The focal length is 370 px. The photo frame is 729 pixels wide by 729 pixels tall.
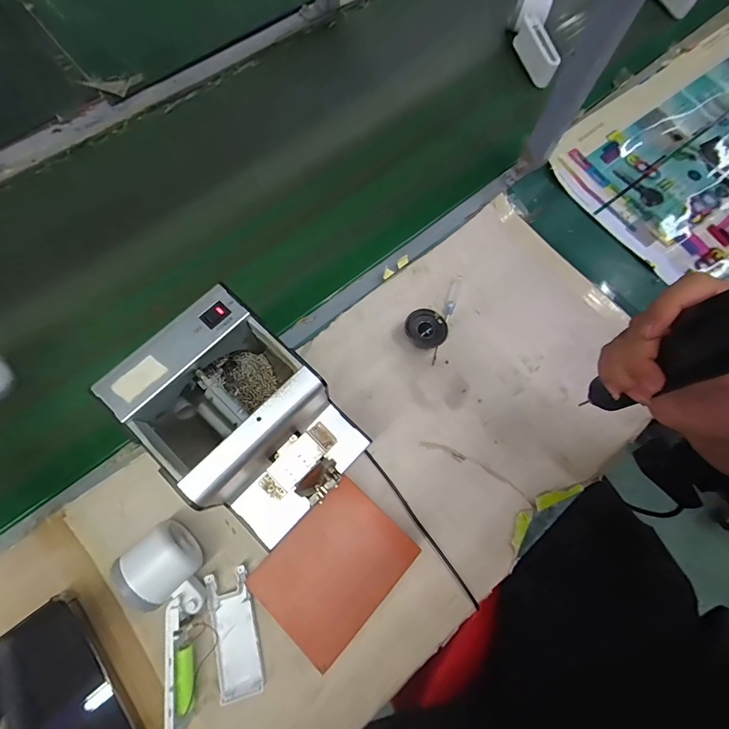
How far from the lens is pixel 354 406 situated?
42.7cm

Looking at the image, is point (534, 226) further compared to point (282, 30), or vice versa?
point (282, 30)

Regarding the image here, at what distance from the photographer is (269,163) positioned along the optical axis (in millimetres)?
646

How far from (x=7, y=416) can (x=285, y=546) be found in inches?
22.17

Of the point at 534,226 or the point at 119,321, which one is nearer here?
the point at 534,226

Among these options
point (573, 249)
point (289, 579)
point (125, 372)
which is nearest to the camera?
point (125, 372)

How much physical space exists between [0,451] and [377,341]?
63.1 cm

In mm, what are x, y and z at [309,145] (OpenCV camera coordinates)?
(-91, -361, 612)

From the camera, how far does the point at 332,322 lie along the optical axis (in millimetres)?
443

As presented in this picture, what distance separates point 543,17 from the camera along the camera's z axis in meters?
0.63

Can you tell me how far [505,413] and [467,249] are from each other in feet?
0.72

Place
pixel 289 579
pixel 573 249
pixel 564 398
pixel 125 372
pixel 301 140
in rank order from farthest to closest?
pixel 301 140
pixel 573 249
pixel 564 398
pixel 289 579
pixel 125 372

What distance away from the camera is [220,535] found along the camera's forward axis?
1.256ft

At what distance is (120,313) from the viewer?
2.263 feet

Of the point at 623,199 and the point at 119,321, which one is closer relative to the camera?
the point at 623,199

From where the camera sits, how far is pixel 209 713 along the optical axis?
340 millimetres

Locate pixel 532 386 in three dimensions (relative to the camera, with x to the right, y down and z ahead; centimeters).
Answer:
(20.1, 2.6, 44.3)

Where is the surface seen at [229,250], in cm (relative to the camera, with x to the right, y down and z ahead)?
(-25.9, -21.8, 71.2)

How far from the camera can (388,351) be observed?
45.1 cm

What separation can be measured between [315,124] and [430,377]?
45.7 centimetres

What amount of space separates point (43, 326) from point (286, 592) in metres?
0.62

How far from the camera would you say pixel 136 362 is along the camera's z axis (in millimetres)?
276

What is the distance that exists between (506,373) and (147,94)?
65.9 centimetres
